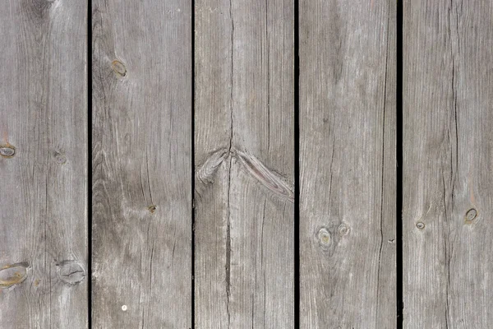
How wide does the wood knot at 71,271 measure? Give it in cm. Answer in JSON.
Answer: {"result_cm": 3.9}
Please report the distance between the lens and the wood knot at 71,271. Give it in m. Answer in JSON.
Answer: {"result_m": 0.952}
